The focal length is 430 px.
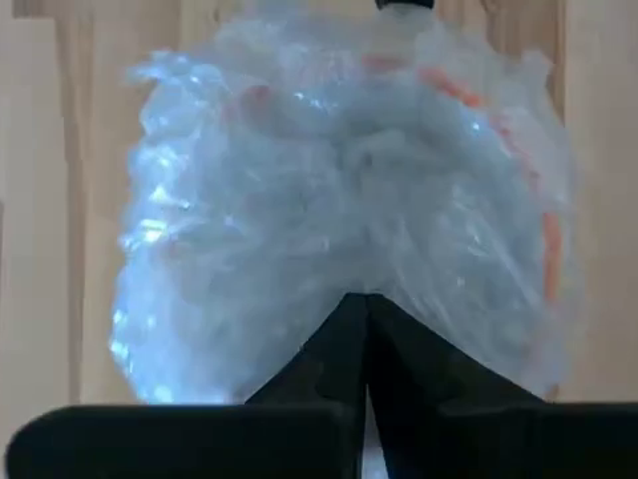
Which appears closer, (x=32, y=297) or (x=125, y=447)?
(x=125, y=447)

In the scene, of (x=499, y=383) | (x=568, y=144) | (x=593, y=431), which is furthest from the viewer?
(x=568, y=144)

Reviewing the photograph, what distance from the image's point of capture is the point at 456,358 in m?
0.069

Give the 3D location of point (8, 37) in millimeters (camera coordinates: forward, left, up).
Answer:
(203, 145, 94)

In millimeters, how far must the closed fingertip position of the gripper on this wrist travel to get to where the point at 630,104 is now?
158

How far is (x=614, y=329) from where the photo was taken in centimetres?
17.7

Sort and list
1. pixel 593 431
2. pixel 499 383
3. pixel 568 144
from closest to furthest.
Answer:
pixel 593 431 → pixel 499 383 → pixel 568 144

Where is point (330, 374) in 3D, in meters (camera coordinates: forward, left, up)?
(0.064, -0.002, -0.020)

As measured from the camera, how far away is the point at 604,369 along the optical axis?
17.6cm

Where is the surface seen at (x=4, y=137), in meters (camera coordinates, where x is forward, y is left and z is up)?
(0.201, 0.146, 0.047)

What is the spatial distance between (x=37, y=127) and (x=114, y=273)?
0.078 meters

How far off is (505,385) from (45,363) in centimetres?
20.3

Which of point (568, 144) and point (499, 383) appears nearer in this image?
point (499, 383)

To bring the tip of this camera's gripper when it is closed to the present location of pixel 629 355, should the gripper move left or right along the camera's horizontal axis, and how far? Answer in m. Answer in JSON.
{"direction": "right", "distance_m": 0.117}

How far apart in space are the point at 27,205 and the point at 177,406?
20.6 centimetres

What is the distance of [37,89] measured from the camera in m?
0.201

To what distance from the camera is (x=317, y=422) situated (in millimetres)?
33

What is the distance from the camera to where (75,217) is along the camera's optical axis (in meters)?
0.197

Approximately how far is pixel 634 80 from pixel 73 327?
0.877 feet

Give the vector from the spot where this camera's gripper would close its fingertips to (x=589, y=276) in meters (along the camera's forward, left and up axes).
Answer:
(0.069, -0.101, 0.004)

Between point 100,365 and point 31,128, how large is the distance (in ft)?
0.371

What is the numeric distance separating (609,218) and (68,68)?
0.818 ft

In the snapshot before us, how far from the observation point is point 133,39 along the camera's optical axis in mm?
197

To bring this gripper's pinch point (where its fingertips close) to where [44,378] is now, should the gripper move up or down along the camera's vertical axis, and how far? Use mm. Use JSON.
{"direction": "down", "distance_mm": 43}

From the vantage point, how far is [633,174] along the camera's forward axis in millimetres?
178

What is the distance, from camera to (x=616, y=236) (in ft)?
0.583

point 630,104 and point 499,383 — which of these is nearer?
point 499,383
